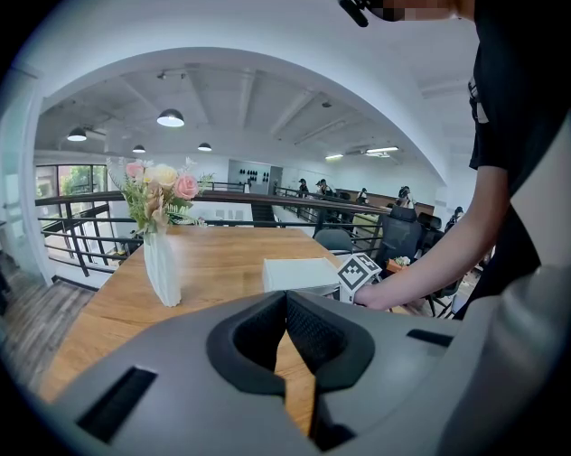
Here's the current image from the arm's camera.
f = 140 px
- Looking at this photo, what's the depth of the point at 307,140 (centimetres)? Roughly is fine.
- The point at 307,140 sits 531 centimetres from the camera.
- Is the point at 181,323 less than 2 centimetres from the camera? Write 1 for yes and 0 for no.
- 0
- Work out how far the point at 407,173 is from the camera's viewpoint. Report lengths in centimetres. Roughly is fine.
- From where the picture was taken, the point at 407,173 is about 384 centimetres away.
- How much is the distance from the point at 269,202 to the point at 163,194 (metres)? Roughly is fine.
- Measured in 3D, the distance from the point at 269,202 to the point at 163,194 is 0.93 metres.
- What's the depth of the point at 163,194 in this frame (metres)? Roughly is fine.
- Seen from the camera, the point at 163,194 lies at a depth of 0.17 metres.
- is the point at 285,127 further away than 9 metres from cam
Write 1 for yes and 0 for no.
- 0
